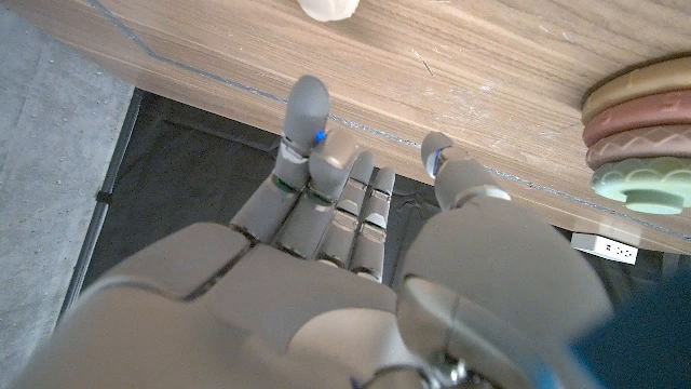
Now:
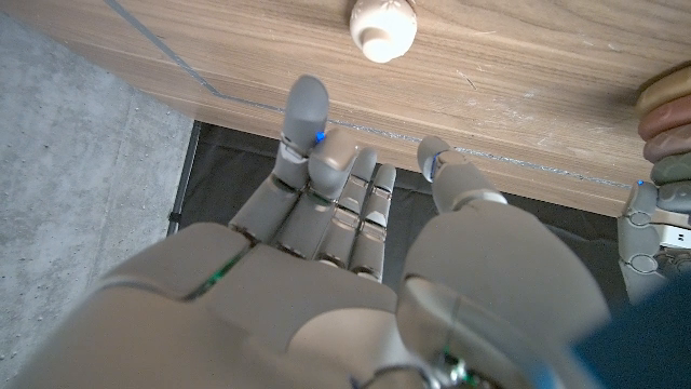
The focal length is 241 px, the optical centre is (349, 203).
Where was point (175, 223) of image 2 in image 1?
[104, 204]
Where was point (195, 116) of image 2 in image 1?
[136, 82]
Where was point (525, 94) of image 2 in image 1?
[481, 87]
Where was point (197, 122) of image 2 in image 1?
[138, 90]
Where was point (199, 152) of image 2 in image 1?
[139, 125]
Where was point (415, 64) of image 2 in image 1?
[367, 36]
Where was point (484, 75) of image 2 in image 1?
[440, 58]
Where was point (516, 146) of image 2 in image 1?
[473, 147]
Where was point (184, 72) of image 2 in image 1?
[103, 19]
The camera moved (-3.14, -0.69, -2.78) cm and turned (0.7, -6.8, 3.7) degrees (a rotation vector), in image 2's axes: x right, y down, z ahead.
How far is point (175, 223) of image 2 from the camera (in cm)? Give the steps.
Same point in image 1: (104, 204)
Lens distortion: small
Without the rotation = (104, 204) rotated by (-0.7, 6.8, -3.7) degrees = (157, 220)
Disparity in x = 157 − 175 = -18 px
Pixels from centre = 157 − 349 = -192 px
Depth = (focal length × move right − pixels from centre × move ahead) ÷ disparity = (241 × (-3.14) − (-192) × (-2.78)) ÷ (-18) = (-756.74 − 533.76) ÷ (-18) = -1290.5 ÷ (-18) = 71.7 cm
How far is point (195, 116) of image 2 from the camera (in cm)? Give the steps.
Same point in image 1: (136, 82)
Lens distortion: small, but non-square pixels can throw off triangulation
Depth by eye ≈ 62.2 cm
